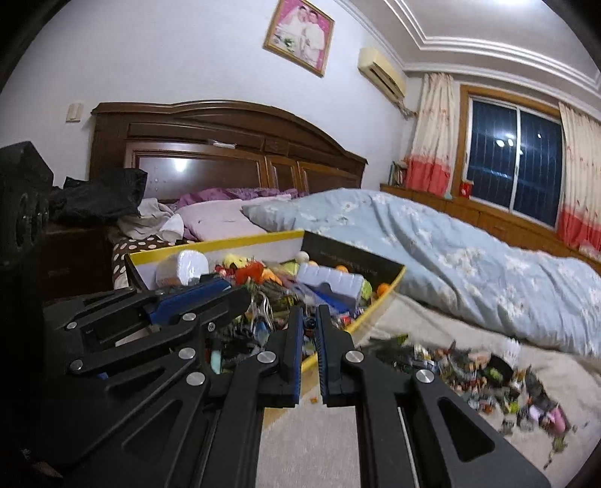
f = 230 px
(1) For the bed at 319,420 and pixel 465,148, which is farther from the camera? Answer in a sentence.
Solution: My answer is pixel 465,148.
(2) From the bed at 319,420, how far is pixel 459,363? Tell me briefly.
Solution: Just about 25.0 cm.
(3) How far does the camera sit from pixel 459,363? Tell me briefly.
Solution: Maybe 28.1 cm.
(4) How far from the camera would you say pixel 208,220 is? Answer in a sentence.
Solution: I'd say 74.5 cm.
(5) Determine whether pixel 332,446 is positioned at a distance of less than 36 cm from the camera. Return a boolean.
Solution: true
